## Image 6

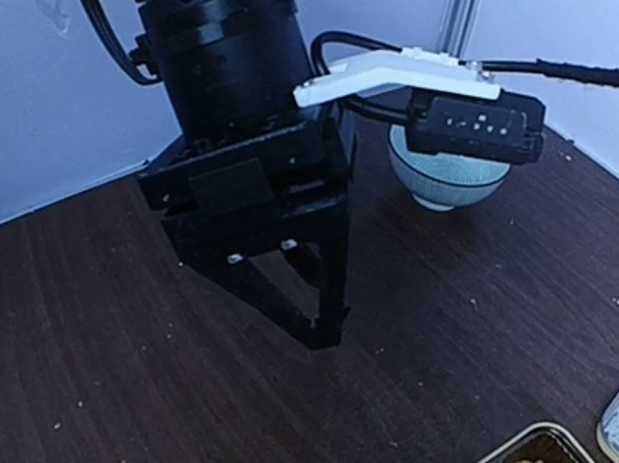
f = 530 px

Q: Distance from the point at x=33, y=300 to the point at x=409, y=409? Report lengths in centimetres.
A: Approximately 28.7 cm
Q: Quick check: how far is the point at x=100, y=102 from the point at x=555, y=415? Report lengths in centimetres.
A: Approximately 47.2 cm
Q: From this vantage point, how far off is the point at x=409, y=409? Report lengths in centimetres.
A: Approximately 33.3 cm
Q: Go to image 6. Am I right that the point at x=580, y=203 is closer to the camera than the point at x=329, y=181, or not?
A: No
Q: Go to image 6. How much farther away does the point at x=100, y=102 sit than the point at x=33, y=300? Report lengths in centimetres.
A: Approximately 10.3 cm
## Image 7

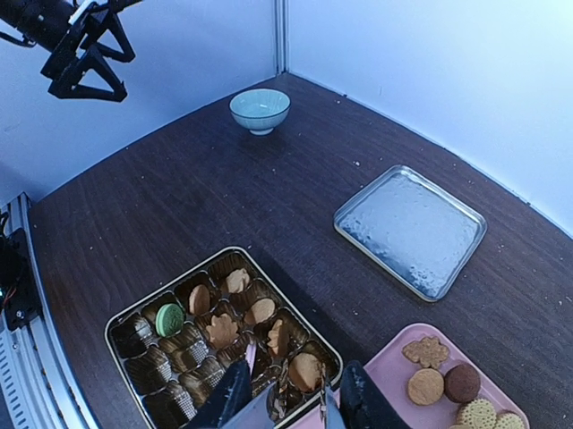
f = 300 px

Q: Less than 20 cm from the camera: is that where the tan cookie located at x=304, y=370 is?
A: No
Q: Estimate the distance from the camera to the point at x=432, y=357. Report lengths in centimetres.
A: Approximately 28.2 cm
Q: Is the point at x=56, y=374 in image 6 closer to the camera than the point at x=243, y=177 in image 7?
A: Yes
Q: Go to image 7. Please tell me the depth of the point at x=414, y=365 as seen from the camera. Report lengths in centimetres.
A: Approximately 28.5 cm
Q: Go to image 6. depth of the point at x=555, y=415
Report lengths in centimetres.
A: Approximately 33.0 cm
